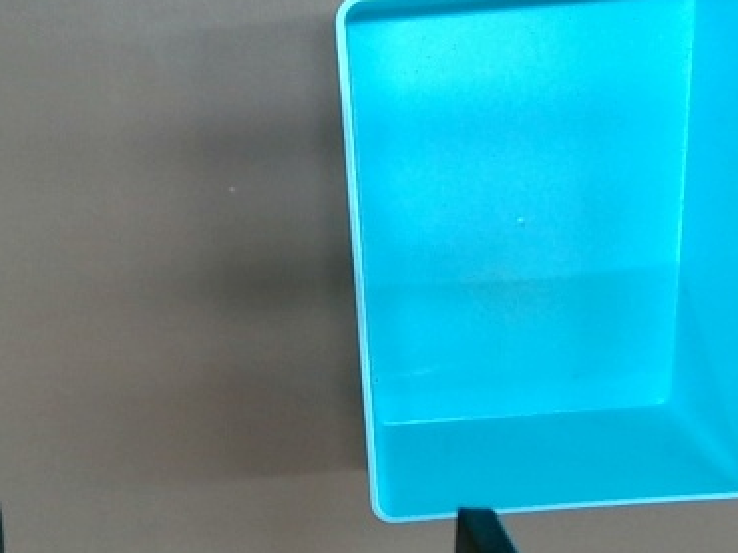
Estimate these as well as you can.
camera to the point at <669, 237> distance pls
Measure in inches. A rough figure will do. Estimated at 22 in.
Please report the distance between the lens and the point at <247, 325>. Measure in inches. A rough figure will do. 22 in.
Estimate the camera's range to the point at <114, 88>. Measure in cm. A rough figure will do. The camera is 49 cm from the point at <114, 88>.
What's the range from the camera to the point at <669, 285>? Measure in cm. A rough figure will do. About 56 cm.
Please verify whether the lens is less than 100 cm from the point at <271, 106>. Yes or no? Yes
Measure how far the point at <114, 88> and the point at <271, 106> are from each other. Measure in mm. Somewhere around 104 mm.
